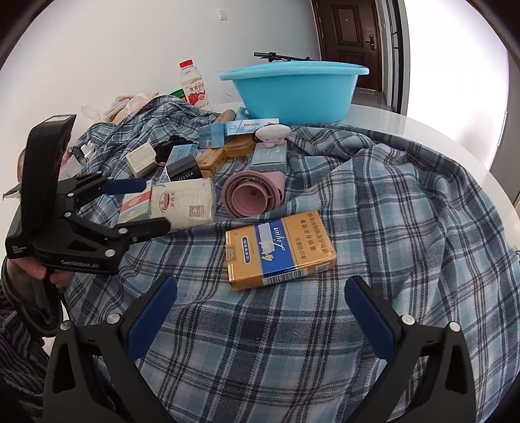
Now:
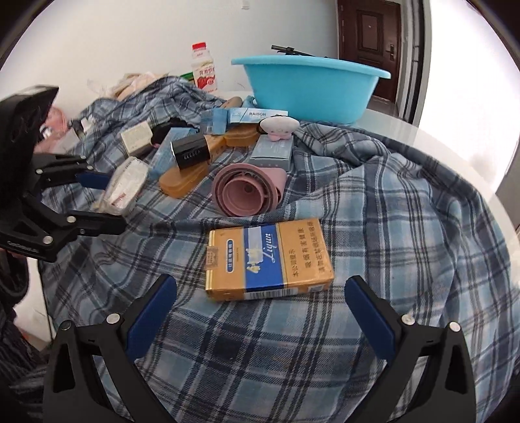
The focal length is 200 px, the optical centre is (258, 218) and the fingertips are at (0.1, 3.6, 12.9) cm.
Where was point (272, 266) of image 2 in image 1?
[283, 253]
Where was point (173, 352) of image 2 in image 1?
[204, 341]
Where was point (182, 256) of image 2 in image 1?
[202, 258]
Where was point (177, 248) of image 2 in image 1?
[197, 253]
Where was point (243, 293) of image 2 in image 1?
[261, 279]
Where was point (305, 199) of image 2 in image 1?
[304, 195]
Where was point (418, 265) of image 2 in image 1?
[410, 239]
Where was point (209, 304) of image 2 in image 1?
[233, 293]
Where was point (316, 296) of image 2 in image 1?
[323, 275]
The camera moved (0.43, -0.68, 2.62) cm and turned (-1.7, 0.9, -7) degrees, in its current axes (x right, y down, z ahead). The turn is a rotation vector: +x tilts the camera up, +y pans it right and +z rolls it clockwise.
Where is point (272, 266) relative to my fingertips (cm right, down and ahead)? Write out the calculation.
In image 1: (283, 253)
Lens distortion: small
Without the rotation = (283, 253) rotated by (1.7, -0.9, 7) degrees = (276, 249)
Parallax in y = 249 − 266 = -17 px
Pixels from centre = 249 − 218 = 31 px
Depth = (focal length × move down − pixels from centre × move ahead) ÷ parallax = (200 × (-0.68) − 31 × 2.62) ÷ (-17) = (-136 − 81.22) ÷ (-17) = -217.22 ÷ (-17) = 12.8 cm
Right of the camera = (x − centre x) × depth ÷ focal length = (272 − 258) × 12.8 ÷ 200 = 0.9 cm
Down from the camera = (y − centre y) × depth ÷ focal length = (266 − 218) × 12.8 ÷ 200 = 3.1 cm
From the fingertips = (right, down, depth) − fingertips = (0.9, 3.1, 12.8) − (0.1, 3.6, 12.9) = (0.8, -0.5, -0.1) cm
Between the fingers? yes
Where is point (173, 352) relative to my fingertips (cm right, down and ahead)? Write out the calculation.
In image 1: (204, 341)
Lens distortion: too large to triangulate
Depth ≈ 10.9 cm
Right of the camera ≈ -6.1 cm
Down from the camera ≈ 9.5 cm
From the fingertips = (right, down, depth) − fingertips = (-6.1, 9.5, 10.9) − (0.1, 3.6, 12.9) = (-6.2, 5.9, -2.0) cm
Between the fingers? no
